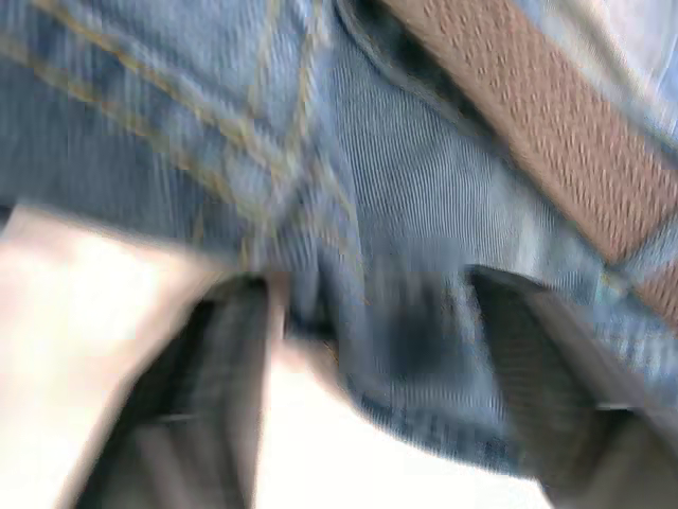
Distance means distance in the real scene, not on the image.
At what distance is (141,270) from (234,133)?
34mm

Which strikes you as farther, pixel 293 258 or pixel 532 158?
pixel 532 158

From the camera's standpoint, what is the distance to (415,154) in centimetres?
11.3

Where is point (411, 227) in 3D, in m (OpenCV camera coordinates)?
(0.021, -0.005, 0.113)

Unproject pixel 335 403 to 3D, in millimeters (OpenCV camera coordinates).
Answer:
(0, 41, 106)

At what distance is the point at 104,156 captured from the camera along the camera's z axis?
0.075 meters

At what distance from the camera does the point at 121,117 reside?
0.241ft

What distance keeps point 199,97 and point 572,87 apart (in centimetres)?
10.7

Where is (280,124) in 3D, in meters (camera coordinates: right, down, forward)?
(-0.012, -0.026, 0.088)

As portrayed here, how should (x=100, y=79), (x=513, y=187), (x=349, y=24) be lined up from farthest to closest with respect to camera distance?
(x=513, y=187) → (x=349, y=24) → (x=100, y=79)

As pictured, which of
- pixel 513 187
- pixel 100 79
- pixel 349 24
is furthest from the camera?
pixel 513 187

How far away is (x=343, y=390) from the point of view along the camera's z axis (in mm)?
106

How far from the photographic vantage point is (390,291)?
10.7cm

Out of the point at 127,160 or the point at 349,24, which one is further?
the point at 349,24

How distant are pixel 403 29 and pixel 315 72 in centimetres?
2.7

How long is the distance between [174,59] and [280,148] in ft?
0.083

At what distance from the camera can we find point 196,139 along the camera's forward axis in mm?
79

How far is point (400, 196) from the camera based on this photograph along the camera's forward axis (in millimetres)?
112

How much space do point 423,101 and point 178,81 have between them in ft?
0.218

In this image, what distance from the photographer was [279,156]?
0.086m

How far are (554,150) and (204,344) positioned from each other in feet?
0.375

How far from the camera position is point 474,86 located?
0.375 feet

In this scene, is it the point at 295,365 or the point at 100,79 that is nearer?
the point at 100,79
